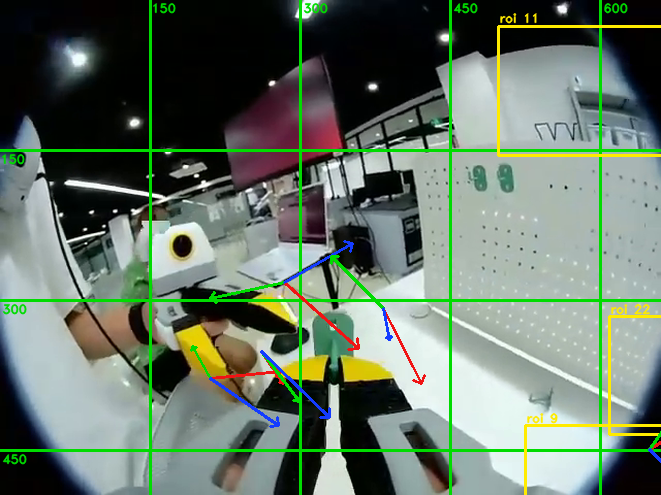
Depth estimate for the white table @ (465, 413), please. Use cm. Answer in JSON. {"estimate_cm": 22.2}
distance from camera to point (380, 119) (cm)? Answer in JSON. {"estimate_cm": 392.1}
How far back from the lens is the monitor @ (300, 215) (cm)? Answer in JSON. {"estimate_cm": 85.0}
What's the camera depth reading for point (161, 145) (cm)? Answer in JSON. {"estimate_cm": 255.1}
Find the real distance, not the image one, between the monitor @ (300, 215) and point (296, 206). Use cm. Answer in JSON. {"estimate_cm": 4.1}
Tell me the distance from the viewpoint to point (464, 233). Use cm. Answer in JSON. {"estimate_cm": 36.0}
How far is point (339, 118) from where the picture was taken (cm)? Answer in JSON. {"estimate_cm": 51.2}
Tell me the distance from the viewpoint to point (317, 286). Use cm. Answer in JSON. {"estimate_cm": 264.2}
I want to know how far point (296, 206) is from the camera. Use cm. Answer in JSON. {"estimate_cm": 86.1}
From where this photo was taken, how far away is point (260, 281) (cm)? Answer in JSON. {"estimate_cm": 67.8}
